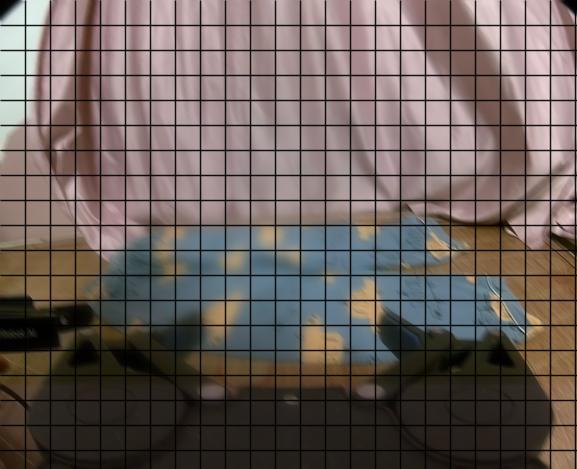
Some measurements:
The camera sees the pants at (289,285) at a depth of 15 inches.
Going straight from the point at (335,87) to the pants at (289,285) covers 16 inches.
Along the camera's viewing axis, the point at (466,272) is 15 inches out.
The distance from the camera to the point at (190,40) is 17 inches.
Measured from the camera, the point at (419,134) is 19 inches away.
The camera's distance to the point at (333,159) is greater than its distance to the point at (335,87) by 3 inches.
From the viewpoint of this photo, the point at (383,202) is 23 inches away.
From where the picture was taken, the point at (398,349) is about 4 inches away.
